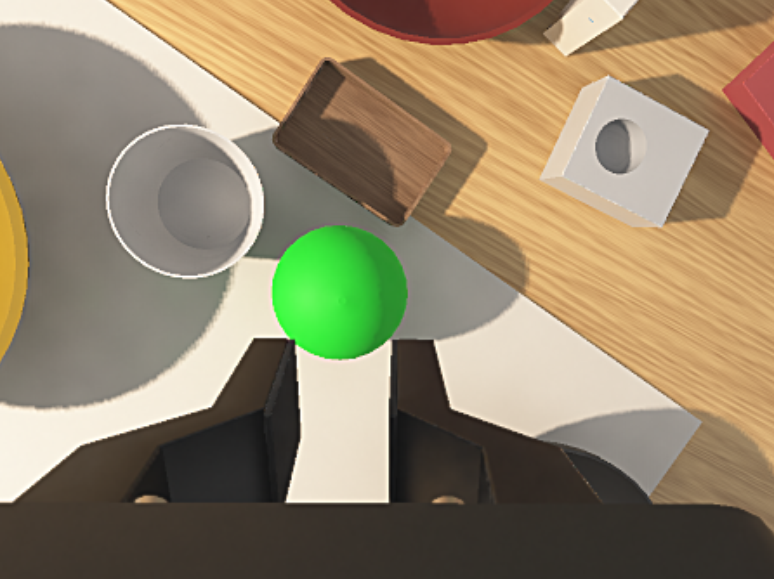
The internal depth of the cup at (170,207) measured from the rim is 0.05 m.
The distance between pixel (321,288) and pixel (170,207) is 0.11 m.
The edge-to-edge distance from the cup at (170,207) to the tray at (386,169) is 0.02 m.
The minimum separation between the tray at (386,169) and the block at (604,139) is 0.05 m.
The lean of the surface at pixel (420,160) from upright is 90 degrees.
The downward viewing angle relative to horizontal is 82 degrees.
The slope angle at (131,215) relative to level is 80 degrees.
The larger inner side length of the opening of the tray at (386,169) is 0.08 m.
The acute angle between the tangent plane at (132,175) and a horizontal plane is 80 degrees.
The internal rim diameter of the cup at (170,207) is 0.07 m.
